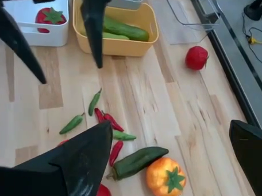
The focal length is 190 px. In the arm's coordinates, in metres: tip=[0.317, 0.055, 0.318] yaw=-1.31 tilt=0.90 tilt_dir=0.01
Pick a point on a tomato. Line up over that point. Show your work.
Tomato: pixel (51, 16)
Spot straight below the gripper: (115, 176)
Error right in the picture ~ -0.184 m
Error up in the picture ~ 0.324 m
Picture right, in the arm's axes = (cos(yaw), sin(yaw)) = (cos(-1.31), sin(-1.31)) = (0.258, -0.966)
Picture up, in the arm's axes = (-sin(yaw), cos(yaw)) = (0.966, 0.258)
Move = error right * picture right + error up * picture up = -0.184 * (0.258, -0.966) + 0.324 * (0.966, 0.258) = (0.266, 0.261) m
Goal = tip + move = (0.317, 0.055) + (0.266, 0.261) = (0.583, 0.316) m
Distance to move = sqrt(0.266**2 + 0.261**2) = 0.373 m
Lined up to begin with (within 0.02 m)? 0.373 >= 0.02, so no
